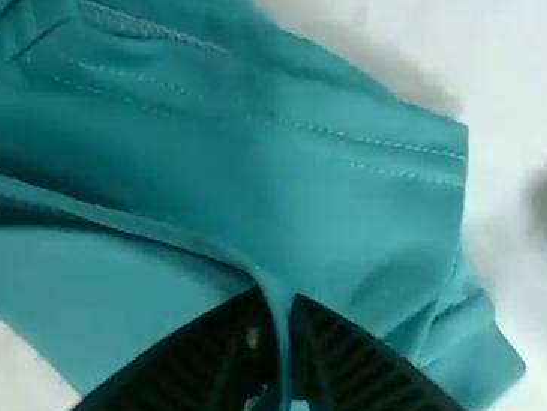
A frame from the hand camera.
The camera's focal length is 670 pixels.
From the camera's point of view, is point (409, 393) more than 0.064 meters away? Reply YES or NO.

YES

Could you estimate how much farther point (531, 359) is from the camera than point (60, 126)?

Roughly 0.032 meters.

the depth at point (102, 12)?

Around 0.156 meters.

